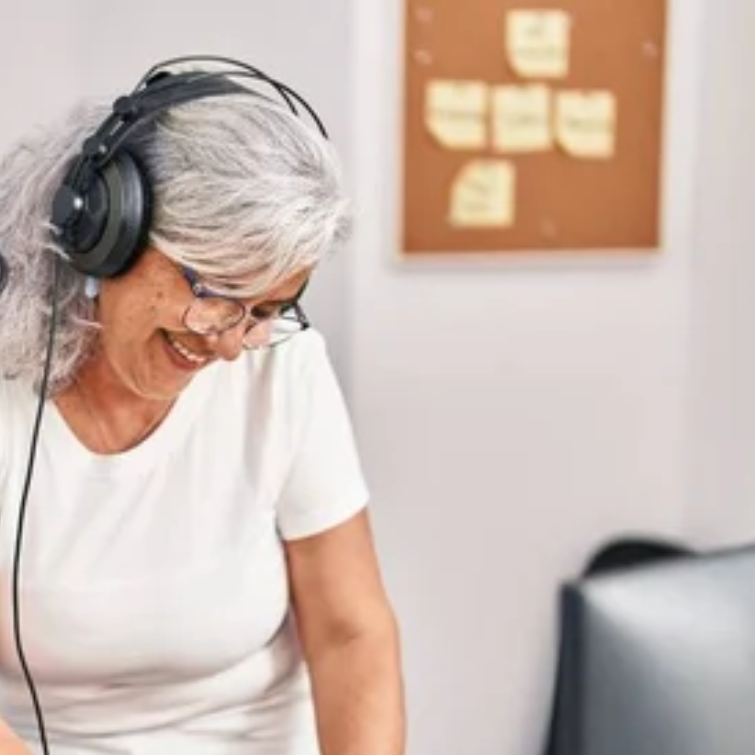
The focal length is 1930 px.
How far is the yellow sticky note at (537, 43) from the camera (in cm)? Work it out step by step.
Edge pixels: (538, 8), (538, 78)
Physical size ≈ 10.7 cm
Apparent size = 78 − 8 = 70 px
Depth = focal length × physical size / apparent size = 1930 × 10.7 / 70 = 295.0 cm
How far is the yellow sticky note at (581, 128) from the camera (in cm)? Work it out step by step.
Edge pixels: (585, 90), (585, 158)
Physical size ≈ 10.7 cm
Apparent size = 158 − 90 = 68 px
Depth = focal length × physical size / apparent size = 1930 × 10.7 / 68 = 303.7 cm
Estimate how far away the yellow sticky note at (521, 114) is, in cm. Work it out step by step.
Edge pixels: (520, 85), (520, 152)
Physical size ≈ 10.5 cm
Apparent size = 152 − 85 = 67 px
Depth = focal length × physical size / apparent size = 1930 × 10.5 / 67 = 302.5 cm
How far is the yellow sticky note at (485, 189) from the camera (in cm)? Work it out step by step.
Edge pixels: (481, 158), (481, 229)
Physical size ≈ 11.0 cm
Apparent size = 229 − 158 = 71 px
Depth = focal length × physical size / apparent size = 1930 × 11.0 / 71 = 299.0 cm
